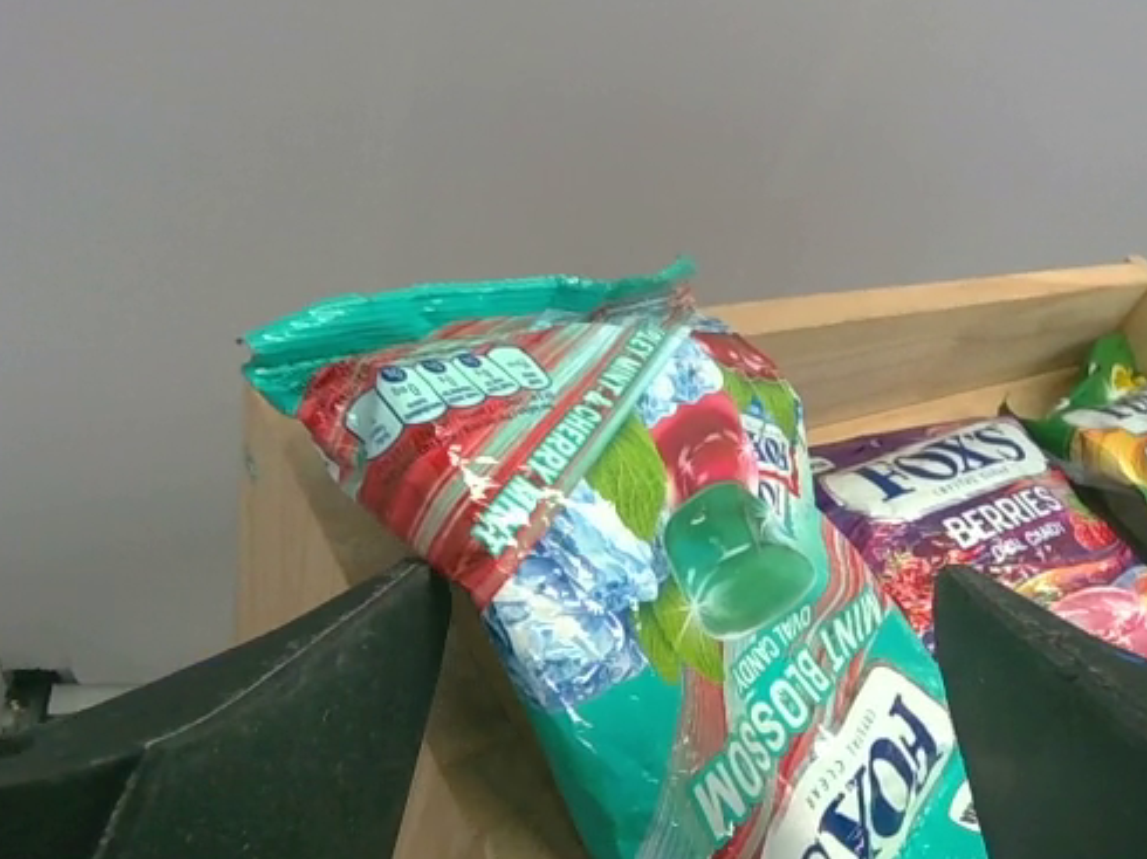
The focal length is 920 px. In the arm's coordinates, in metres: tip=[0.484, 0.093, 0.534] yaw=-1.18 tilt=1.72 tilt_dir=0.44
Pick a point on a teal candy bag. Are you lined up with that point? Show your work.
Teal candy bag: at (586, 450)
Spot straight below the gripper: (679, 595)
Gap right in the picture ≈ -0.021 m
Gap up in the picture ≈ 0.017 m
Picture right, in the arm's axes = (cos(yaw), sin(yaw)) = (cos(-1.18), sin(-1.18)) = (0.381, -0.925)
Picture up, in the arm's axes = (-sin(yaw), cos(yaw)) = (0.925, 0.381)
Move = gap right × picture right + gap up × picture up = -0.021 × (0.381, -0.925) + 0.017 × (0.925, 0.381) = (0.008, 0.026) m
Goal = tip + move = (0.484, 0.093) + (0.008, 0.026) = (0.492, 0.119) m
Distance to move = √(0.008² + 0.026²) = 0.027 m
Lined up (within 0.02 m)? 0.027 ≥ 0.02, so no
